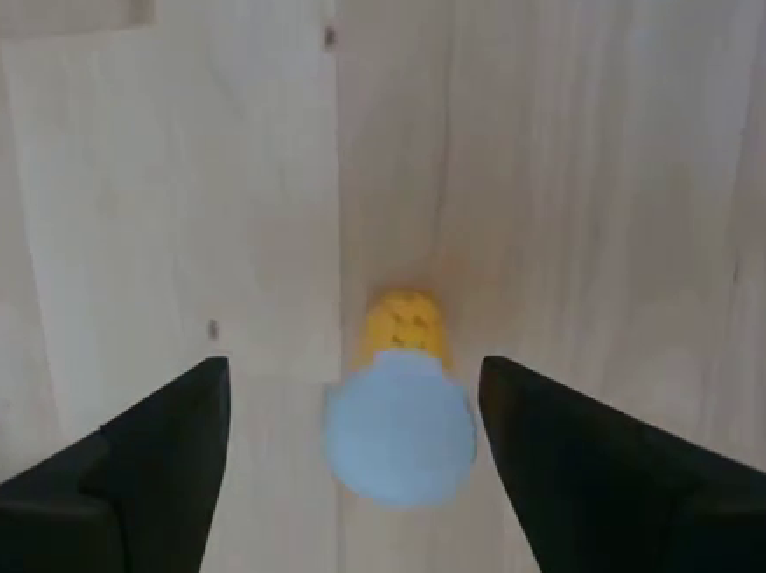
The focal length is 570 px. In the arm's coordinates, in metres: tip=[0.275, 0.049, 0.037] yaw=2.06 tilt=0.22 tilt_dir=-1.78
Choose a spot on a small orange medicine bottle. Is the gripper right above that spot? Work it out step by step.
Small orange medicine bottle: pixel (399, 437)
Spot straight below the gripper: (359, 384)
Offset right in the image ≈ 0.008 m
Offset up in the image ≈ -0.002 m
Image right, in the arm's axes = (cos(yaw), sin(yaw)) = (cos(2.06), sin(2.06)) = (-0.470, 0.883)
Image up, in the arm's axes = (-sin(yaw), cos(yaw)) = (-0.883, -0.470)
Move = offset right × image right + offset up × image up = 0.008 × (-0.470, 0.883) + (-0.002) × (-0.883, -0.470) = (-0.002, 0.008) m
New position = tip + move = (0.275, 0.049) + (-0.002, 0.008) = (0.273, 0.057) m
Distance to move = √((-0.002)² + 0.008²) = 0.008 m
Lined up (within 0.02 m)? 0.008 < 0.02, so yes
